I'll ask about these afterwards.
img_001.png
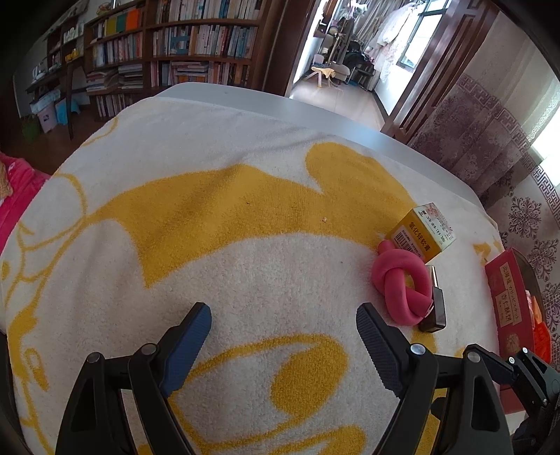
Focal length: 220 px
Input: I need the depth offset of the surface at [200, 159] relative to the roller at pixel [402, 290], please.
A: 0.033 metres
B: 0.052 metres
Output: B
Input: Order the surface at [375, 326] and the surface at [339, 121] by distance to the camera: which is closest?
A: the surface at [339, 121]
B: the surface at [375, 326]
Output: B
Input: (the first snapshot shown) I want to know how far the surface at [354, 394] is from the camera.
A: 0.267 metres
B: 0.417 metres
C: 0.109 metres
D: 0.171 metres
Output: C
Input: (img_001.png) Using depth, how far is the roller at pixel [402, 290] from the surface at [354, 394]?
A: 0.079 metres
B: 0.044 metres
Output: A
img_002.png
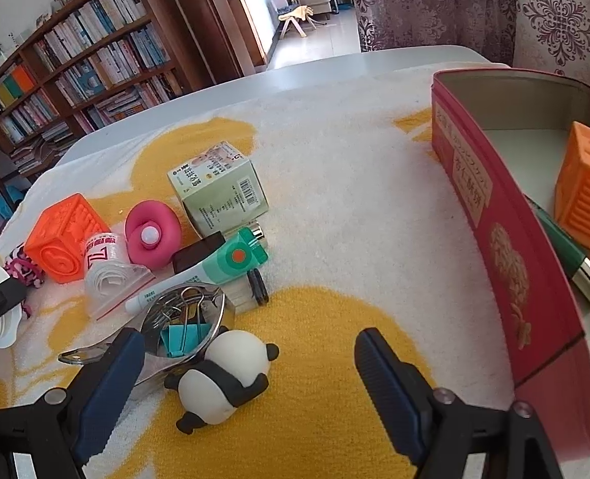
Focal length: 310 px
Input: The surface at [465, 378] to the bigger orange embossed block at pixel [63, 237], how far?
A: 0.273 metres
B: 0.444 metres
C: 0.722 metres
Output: A
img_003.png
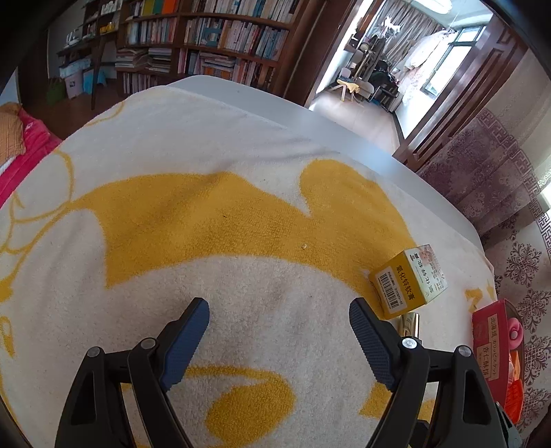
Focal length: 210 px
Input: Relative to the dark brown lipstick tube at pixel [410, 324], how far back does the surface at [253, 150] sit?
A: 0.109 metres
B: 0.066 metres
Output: B
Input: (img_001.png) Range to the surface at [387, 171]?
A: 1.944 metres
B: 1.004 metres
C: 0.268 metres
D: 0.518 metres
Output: C
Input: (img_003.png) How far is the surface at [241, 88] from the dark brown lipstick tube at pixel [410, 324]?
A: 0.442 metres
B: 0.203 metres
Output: A
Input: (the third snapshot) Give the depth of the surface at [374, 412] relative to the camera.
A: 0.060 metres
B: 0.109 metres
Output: B
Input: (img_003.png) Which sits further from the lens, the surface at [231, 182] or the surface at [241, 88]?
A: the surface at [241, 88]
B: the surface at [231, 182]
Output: A
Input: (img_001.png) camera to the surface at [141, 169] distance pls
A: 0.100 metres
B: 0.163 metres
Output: B
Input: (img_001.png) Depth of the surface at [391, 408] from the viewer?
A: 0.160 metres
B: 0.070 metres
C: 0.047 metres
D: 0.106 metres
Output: D
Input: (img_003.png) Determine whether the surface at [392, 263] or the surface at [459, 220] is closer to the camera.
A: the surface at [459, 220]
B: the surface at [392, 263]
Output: B
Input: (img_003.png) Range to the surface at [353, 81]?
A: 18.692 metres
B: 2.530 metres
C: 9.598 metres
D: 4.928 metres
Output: B
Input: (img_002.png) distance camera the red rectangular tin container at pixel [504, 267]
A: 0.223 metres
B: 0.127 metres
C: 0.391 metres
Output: B
